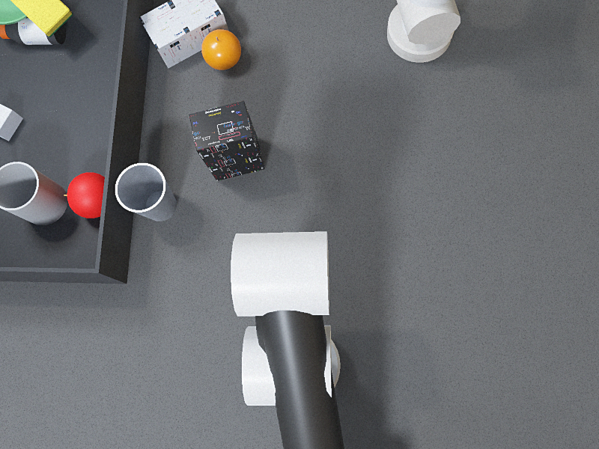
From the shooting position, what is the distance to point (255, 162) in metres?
0.986

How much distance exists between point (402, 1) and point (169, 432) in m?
0.775

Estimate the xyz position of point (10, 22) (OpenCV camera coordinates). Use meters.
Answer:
(-0.498, -0.349, 1.034)

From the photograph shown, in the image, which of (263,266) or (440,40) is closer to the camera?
(263,266)

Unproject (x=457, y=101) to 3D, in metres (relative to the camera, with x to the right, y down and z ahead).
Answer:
(0.272, -0.211, 1.031)

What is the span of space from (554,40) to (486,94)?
0.157 meters

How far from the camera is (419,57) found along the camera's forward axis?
3.389 ft

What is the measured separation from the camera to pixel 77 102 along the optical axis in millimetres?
1077

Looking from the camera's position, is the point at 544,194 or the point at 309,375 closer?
the point at 309,375

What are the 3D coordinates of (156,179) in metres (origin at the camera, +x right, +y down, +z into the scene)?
(-0.233, -0.074, 0.977)

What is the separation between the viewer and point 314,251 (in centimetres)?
65.7

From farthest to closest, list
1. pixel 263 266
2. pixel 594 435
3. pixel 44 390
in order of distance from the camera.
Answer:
pixel 44 390
pixel 594 435
pixel 263 266

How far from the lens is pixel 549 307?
942 millimetres

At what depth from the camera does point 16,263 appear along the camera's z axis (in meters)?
1.015

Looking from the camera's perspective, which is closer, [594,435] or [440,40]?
[594,435]

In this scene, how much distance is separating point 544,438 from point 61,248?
2.713 feet

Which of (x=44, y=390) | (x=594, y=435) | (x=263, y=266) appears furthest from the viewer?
(x=44, y=390)

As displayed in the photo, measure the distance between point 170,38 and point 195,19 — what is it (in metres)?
0.054

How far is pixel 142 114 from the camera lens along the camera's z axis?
1.063 meters

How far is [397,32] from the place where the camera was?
1.030 metres

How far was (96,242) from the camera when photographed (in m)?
1.014

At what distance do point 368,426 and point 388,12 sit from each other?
2.335 ft

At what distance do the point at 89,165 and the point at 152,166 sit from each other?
184 mm
